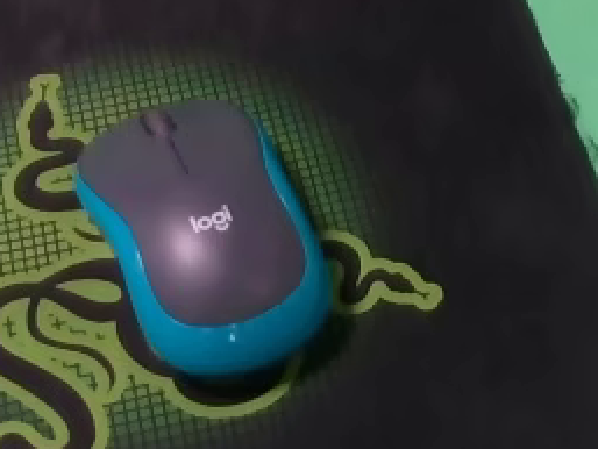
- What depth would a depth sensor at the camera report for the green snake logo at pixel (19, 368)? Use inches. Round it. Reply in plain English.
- Somewhere near 15 inches.
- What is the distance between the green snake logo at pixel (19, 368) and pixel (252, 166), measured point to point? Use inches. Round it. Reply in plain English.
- Roughly 3 inches.
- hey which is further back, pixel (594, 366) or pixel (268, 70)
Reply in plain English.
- The farther one is pixel (268, 70).
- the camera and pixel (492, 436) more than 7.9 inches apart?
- Yes.
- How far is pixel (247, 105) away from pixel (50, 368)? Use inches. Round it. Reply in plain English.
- About 4 inches.
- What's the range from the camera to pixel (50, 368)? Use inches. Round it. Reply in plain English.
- 15 inches from the camera.
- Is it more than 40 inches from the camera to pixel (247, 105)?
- No.
